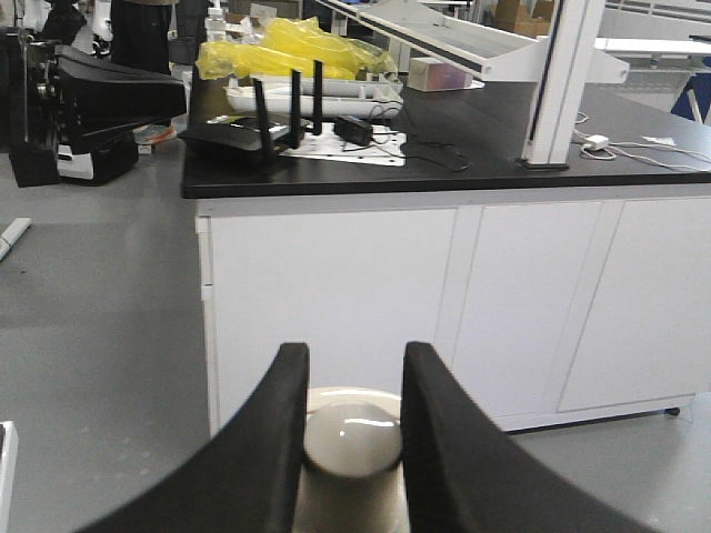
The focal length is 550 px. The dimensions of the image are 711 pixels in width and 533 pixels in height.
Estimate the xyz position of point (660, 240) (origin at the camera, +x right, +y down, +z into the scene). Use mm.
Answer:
(674, -15, 1229)

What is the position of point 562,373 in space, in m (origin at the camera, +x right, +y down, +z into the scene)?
(0.507, 0.312, 1.359)

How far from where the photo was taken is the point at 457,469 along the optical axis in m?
0.072

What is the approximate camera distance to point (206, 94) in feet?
5.063

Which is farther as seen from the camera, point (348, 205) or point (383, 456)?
point (348, 205)

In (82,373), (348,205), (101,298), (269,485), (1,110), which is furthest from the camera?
(101,298)

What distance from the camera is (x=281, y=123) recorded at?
1.206 metres

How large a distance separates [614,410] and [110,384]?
1427 mm

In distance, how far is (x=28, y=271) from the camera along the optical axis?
7.504 ft

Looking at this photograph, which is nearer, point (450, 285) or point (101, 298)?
point (450, 285)

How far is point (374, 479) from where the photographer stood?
10.1cm

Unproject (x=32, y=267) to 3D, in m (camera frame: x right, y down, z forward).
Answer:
(-1.360, 0.084, 2.330)

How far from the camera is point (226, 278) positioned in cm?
105.1

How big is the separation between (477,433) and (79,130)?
330mm

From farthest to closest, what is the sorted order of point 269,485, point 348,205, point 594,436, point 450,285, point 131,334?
point 131,334
point 594,436
point 450,285
point 348,205
point 269,485

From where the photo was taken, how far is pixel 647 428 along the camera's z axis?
5.078 feet

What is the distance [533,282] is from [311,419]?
3.829ft

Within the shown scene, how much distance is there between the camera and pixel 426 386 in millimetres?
94

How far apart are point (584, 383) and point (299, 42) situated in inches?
50.88

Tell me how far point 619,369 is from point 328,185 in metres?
0.916

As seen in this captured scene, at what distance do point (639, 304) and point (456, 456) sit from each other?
1400 millimetres

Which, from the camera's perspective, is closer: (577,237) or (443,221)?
(443,221)

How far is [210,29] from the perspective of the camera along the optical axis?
5.992 ft
